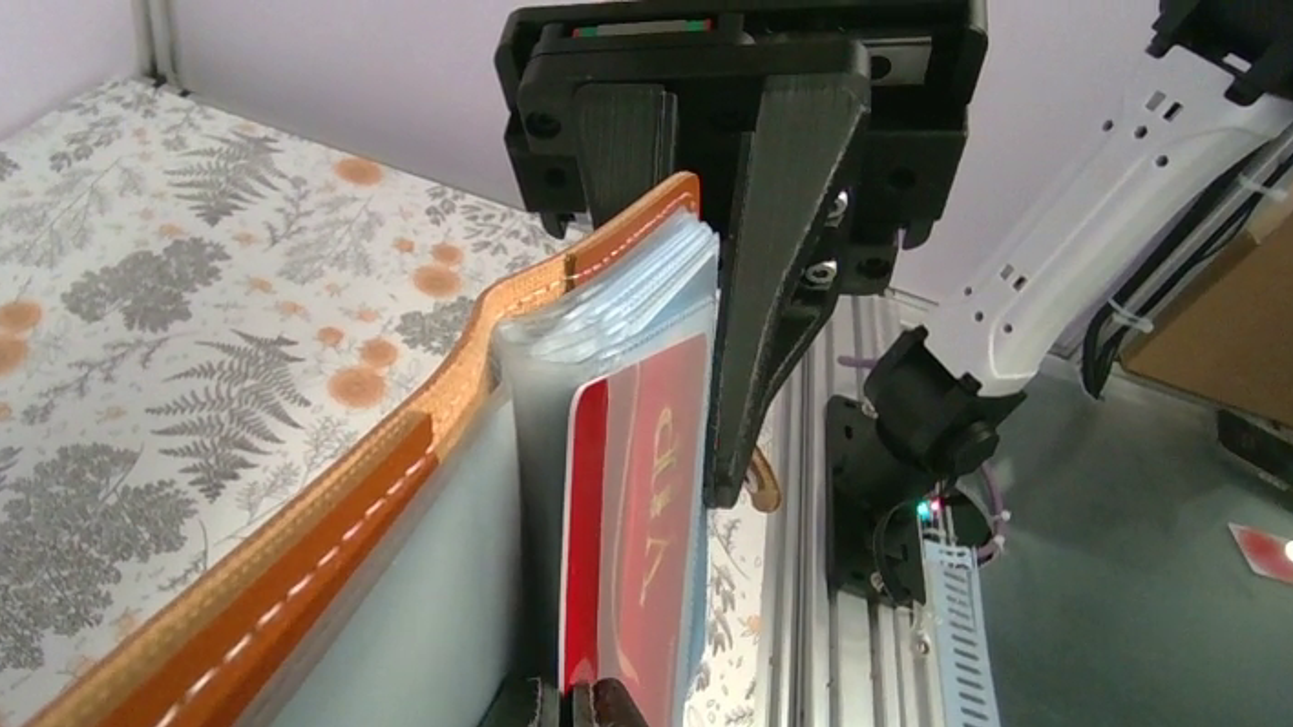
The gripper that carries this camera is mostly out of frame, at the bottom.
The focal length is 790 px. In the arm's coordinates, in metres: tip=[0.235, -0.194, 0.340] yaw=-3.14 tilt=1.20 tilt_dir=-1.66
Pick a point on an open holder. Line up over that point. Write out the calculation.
Open holder: pixel (324, 530)
Where the gripper would land: (568, 722)
Offset right in the picture ≈ -0.028 m
Offset up in the picture ≈ -0.005 m, after correcting for the viewing angle (in raw pixels, the point is above the landing spot)
Picture right, in the arm's axes = (cos(yaw), sin(yaw)) = (cos(-3.14), sin(-3.14)) = (-1.000, -0.002)
Picture up, in the arm's axes = (-sin(yaw), cos(yaw)) = (0.002, -1.000)
Move = offset right * picture right + offset up * picture up = -0.028 * (-1.000, -0.002) + (-0.005) * (0.002, -1.000) = (0.028, 0.005) m
New position = tip + move = (0.235, -0.194) + (0.028, 0.005) = (0.263, -0.189) m
Length of the move = sqrt(0.028^2 + 0.005^2) = 0.028 m
Already lined up (within 0.02 m)? 0.028 >= 0.02, so no
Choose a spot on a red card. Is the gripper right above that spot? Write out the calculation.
Red card: pixel (634, 512)
Where the gripper would land: (568, 722)
Offset right in the picture ≈ 0.006 m
Offset up in the picture ≈ 0.024 m
Picture right, in the arm's axes = (cos(yaw), sin(yaw)) = (cos(-3.14), sin(-3.14)) = (-1.000, -0.002)
Picture up, in the arm's axes = (-sin(yaw), cos(yaw)) = (0.002, -1.000)
Move = offset right * picture right + offset up * picture up = 0.006 * (-1.000, -0.002) + 0.024 * (0.002, -1.000) = (-0.006, -0.024) m
New position = tip + move = (0.235, -0.194) + (-0.006, -0.024) = (0.229, -0.218) m
Length of the move = sqrt((-0.006)^2 + (-0.024)^2) = 0.025 m
Lined up (within 0.02 m)? 0.025 >= 0.02, so no
